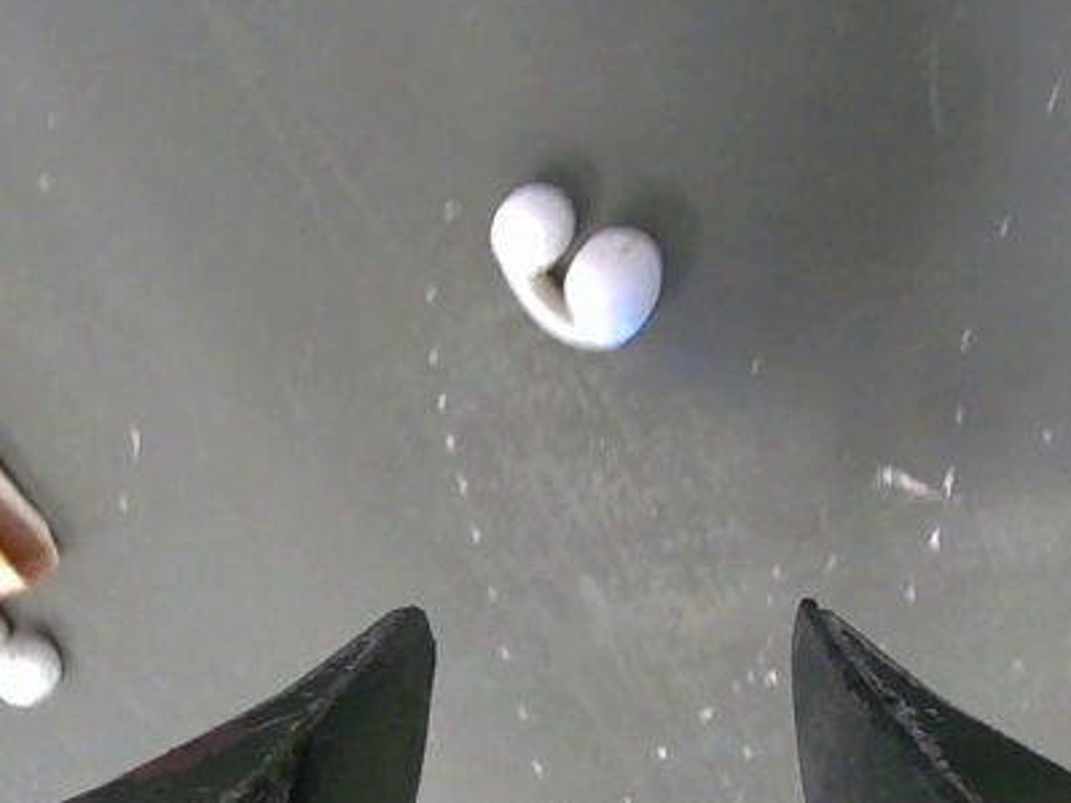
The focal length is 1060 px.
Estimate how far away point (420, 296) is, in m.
0.18
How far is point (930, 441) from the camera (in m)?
0.17
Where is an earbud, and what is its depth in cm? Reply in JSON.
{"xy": [599, 304], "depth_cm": 15.9}
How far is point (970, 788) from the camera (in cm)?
8.6
